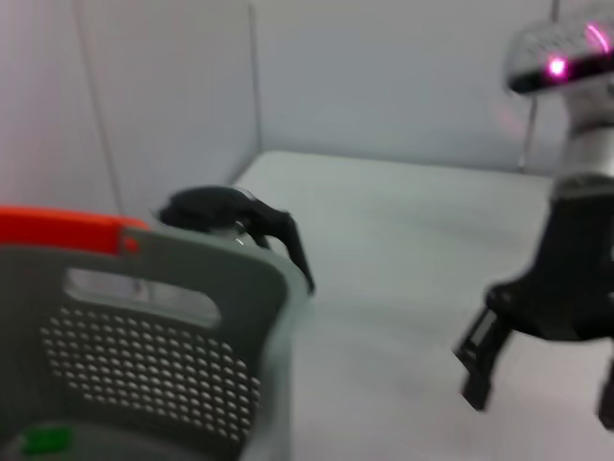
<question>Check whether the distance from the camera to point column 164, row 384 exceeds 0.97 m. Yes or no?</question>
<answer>No</answer>
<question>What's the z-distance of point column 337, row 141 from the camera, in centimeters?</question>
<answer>84.3 cm</answer>
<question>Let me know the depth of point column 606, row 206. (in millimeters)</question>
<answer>304 mm</answer>
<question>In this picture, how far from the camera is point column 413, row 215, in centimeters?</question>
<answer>70.2 cm</answer>
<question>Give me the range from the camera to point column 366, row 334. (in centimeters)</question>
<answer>53.2 cm</answer>
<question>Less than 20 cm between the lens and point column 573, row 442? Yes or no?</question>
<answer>No</answer>
